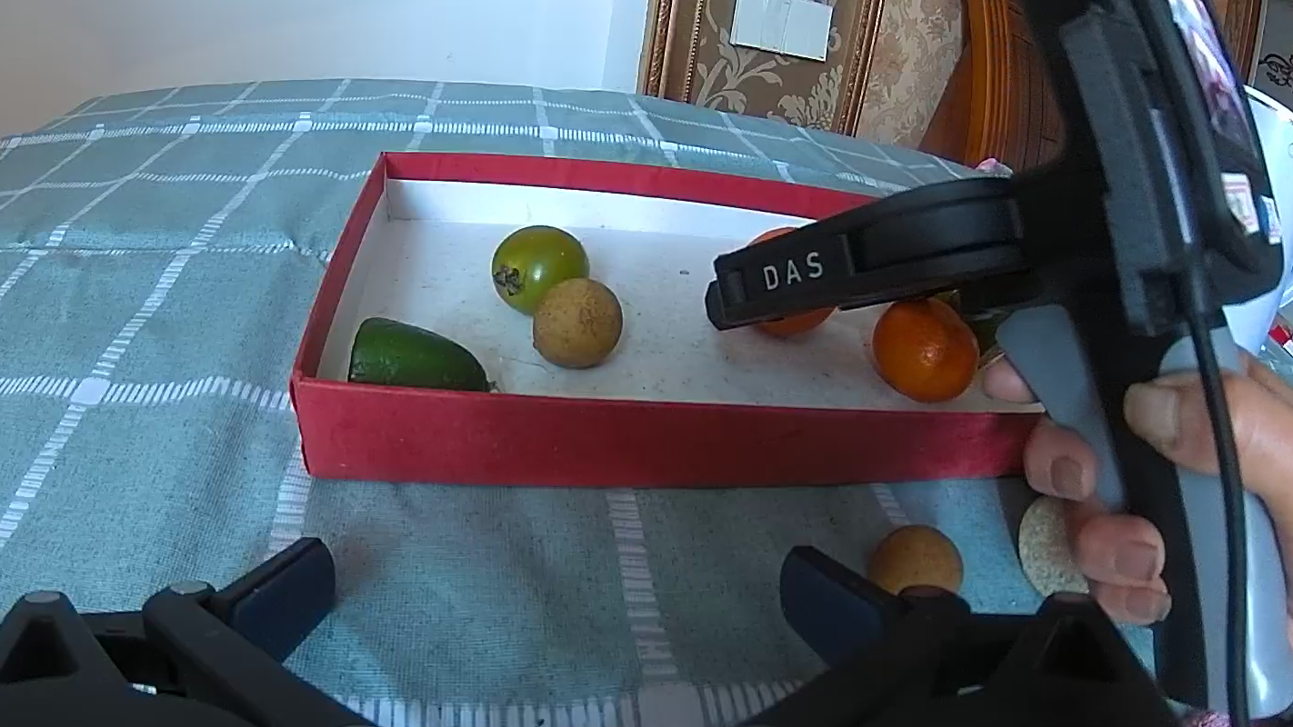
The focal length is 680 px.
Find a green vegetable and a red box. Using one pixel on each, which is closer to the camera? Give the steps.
Green vegetable: pixel (392, 353), depth ≈ 17.5 cm
Red box: pixel (427, 205), depth ≈ 31.1 cm
Comparison: 17.5 < 31.1
Closer to the camera: green vegetable
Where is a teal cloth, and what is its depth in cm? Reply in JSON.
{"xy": [74, 337], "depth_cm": 21.2}
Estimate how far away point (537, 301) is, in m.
0.232
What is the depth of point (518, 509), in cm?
17.8
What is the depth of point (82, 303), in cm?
23.1
